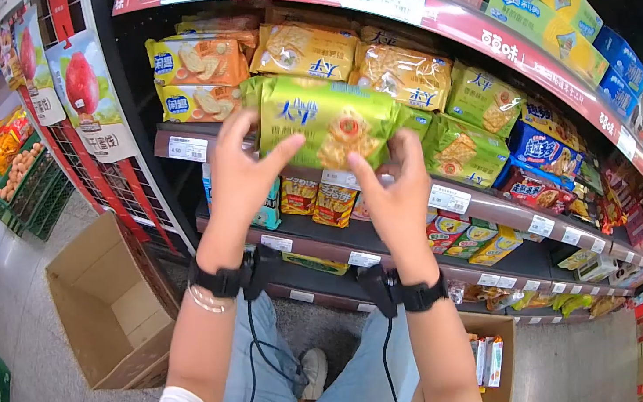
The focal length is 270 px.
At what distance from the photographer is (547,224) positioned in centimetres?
42.4

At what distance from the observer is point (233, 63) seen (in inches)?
13.29

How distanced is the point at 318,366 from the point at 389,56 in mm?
841

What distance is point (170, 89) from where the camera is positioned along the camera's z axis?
37.2cm

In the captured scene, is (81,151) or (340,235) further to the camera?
(340,235)

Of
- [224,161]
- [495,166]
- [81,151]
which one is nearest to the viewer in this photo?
[224,161]

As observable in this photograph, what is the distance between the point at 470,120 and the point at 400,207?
24.5cm

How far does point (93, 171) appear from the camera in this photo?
1.616ft

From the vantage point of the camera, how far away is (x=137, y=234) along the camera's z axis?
0.66m

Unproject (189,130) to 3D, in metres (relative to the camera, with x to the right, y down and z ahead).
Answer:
(-0.222, -0.122, 0.409)

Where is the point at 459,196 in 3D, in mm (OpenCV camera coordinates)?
(233, -9, 418)

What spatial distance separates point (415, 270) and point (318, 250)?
0.43 metres

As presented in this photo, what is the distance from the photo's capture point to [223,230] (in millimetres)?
241

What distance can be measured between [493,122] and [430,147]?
12.3cm

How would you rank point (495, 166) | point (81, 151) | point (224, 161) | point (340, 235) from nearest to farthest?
point (224, 161), point (495, 166), point (81, 151), point (340, 235)

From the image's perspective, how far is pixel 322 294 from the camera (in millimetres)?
885

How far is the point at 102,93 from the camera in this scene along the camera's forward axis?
25.8cm

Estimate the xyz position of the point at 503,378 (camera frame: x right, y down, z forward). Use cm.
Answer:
(62.8, 59.5, 61.7)

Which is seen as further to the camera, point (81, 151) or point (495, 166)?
point (81, 151)

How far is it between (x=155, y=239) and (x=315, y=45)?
0.67 m

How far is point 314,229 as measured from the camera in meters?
0.68

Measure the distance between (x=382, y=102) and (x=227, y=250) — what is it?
20.4 cm
